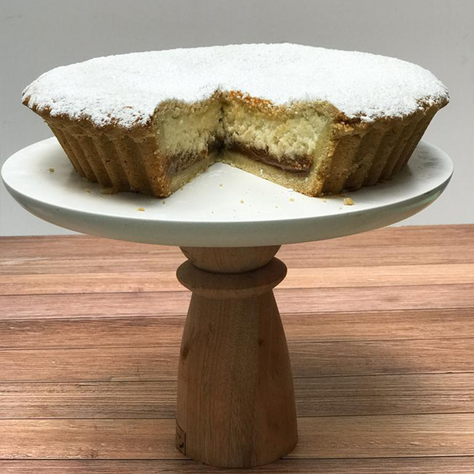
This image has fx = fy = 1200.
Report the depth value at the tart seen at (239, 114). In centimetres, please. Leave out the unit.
73.4
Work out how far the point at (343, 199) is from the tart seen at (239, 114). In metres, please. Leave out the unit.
0.100
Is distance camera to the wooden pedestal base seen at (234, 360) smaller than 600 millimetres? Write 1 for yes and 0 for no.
0
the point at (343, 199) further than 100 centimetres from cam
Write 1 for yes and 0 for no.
0
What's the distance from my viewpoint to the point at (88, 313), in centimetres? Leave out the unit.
94.5
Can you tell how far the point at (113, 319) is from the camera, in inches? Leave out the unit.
36.8
